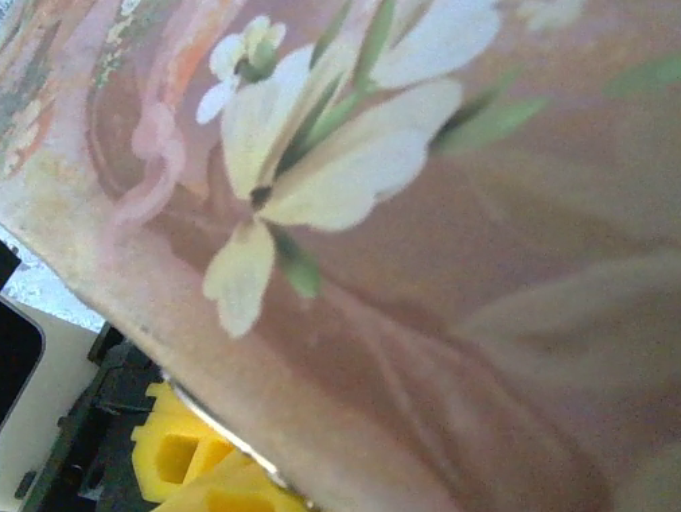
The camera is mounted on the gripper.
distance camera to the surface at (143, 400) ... 0.13 m
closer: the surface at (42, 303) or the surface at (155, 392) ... the surface at (155, 392)
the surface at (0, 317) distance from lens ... 0.12 m
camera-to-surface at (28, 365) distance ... 0.13 m
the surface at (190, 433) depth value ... 0.12 m
